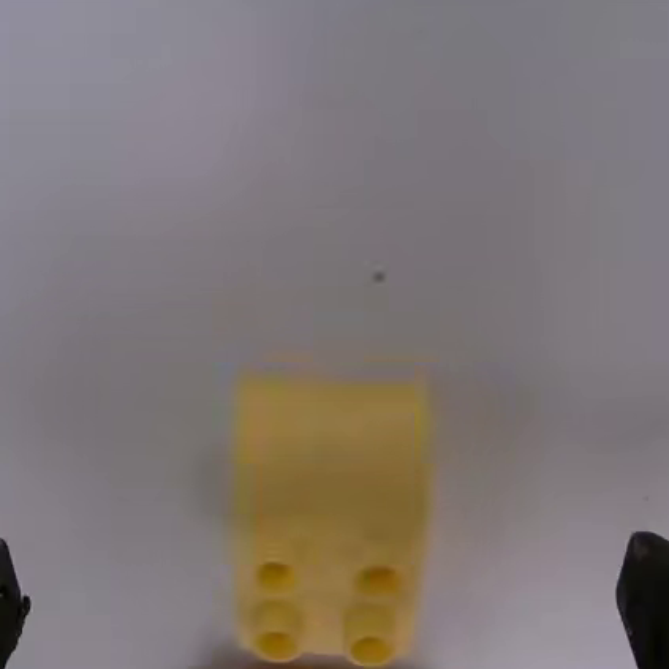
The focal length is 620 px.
How far forward along the gripper's pointing direction does the yellow block at <332, 454> sit relative to the gripper's fingertips? -> 0.009 metres
how much do we translate the arm in the plane at right angles to the fingers to target the yellow block at <332, 454> -> 0.002 metres to the right / 0.015 metres up
